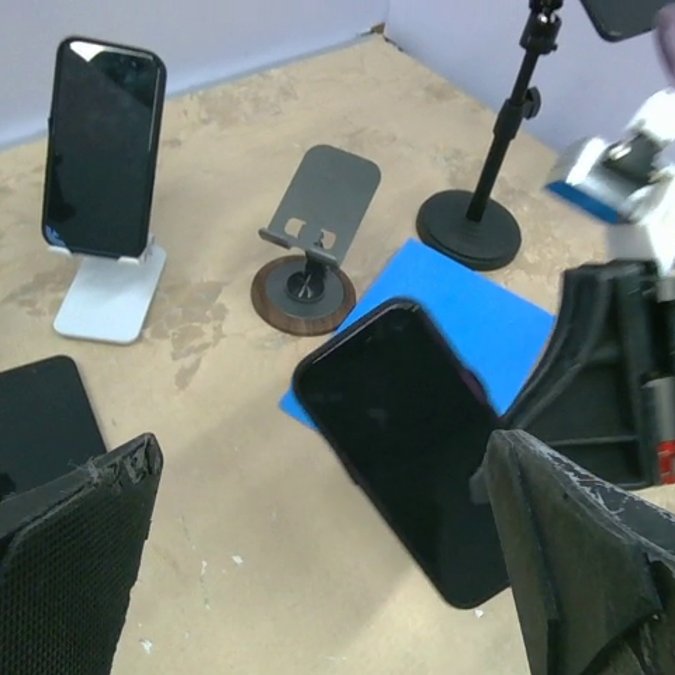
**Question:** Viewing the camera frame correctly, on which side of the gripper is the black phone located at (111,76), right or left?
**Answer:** left

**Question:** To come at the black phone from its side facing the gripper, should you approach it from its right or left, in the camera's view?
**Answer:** right

